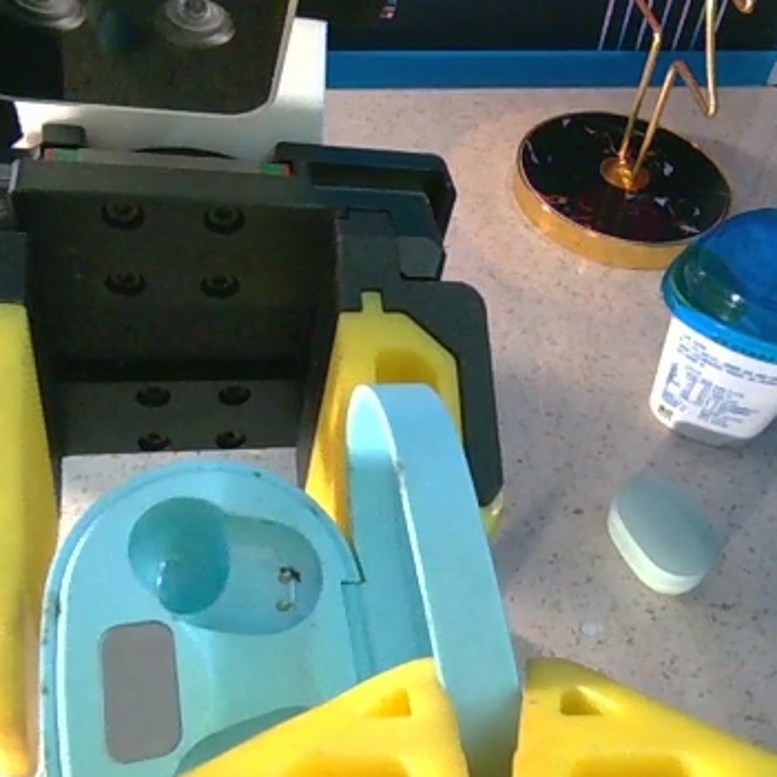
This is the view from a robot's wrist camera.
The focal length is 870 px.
- What forward advance puts the fingertips level with the blue lid? No need to be exact.
- About 336 mm, forward only.
- You're trying to reach the blue lid. Move left or right?
- That's right.
